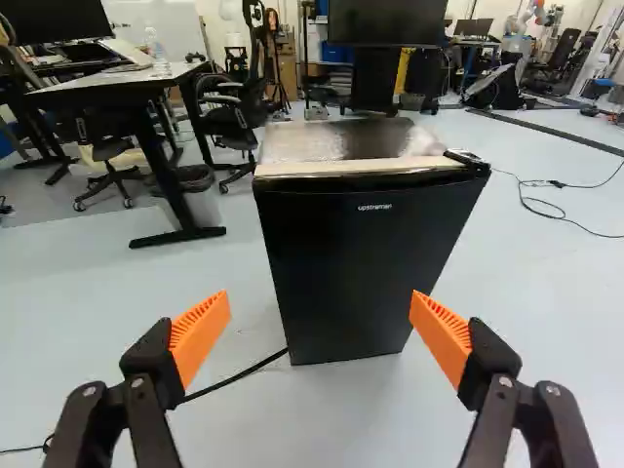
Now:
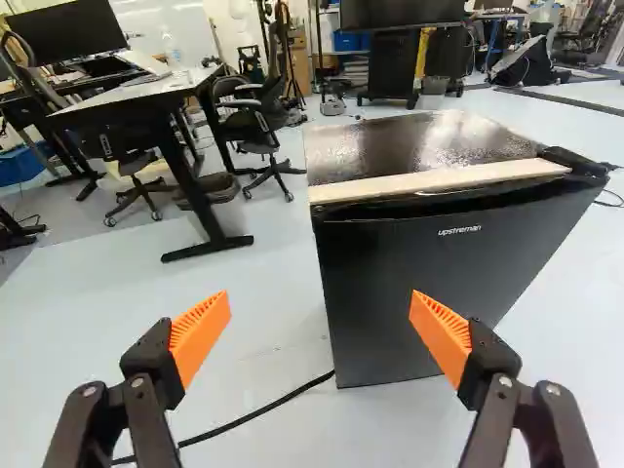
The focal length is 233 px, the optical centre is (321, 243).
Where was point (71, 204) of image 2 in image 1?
[40, 187]
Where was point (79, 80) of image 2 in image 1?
[59, 63]
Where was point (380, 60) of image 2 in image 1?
[362, 74]
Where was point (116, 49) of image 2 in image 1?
[100, 36]
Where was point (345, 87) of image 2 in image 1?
[329, 95]
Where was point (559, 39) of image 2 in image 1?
[529, 69]
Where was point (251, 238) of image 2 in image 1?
[223, 229]
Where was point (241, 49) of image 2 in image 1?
[228, 49]
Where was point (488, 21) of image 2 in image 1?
[466, 47]
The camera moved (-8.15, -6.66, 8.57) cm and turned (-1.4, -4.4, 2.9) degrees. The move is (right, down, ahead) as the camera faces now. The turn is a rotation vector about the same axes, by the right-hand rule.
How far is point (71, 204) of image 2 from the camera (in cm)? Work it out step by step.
Match in image 1: (40, 187)
Lens distortion: too large to triangulate
Estimated depth ≈ 223.6 cm
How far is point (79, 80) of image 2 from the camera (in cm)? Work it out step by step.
Match in image 1: (59, 63)
Lens distortion: too large to triangulate
Estimated depth ≈ 163.3 cm
